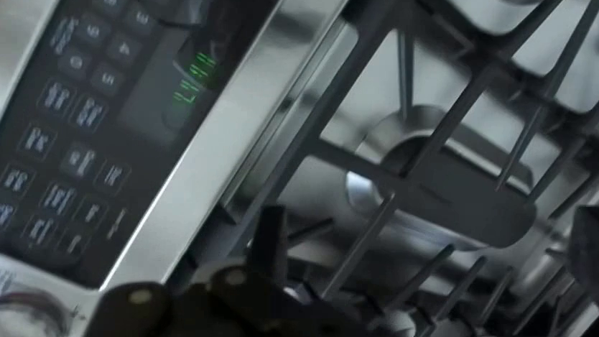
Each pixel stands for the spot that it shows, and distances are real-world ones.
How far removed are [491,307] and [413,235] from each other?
15.5 cm

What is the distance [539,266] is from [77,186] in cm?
46.8

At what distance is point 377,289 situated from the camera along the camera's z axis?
17.86 inches

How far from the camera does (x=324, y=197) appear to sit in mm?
370

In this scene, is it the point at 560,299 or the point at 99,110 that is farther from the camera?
the point at 560,299

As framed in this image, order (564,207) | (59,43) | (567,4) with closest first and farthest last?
(59,43), (567,4), (564,207)

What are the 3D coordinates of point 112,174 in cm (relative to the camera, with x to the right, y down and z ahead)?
(-10.8, 0.3, 31.3)

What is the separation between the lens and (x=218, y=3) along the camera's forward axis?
0.285 m

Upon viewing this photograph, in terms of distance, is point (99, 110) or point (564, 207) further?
point (564, 207)

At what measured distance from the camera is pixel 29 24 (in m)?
0.269

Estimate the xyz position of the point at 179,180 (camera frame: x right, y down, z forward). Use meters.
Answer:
(-0.070, 0.007, 0.316)

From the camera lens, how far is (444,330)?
0.518 metres

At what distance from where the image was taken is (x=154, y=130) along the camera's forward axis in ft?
1.009

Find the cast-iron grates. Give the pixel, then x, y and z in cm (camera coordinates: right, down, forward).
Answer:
[486,77], at (12.7, -6.2, 35.2)

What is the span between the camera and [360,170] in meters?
0.333

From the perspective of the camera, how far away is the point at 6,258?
1.017ft

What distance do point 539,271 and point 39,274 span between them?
0.482 metres

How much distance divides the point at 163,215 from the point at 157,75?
0.083m
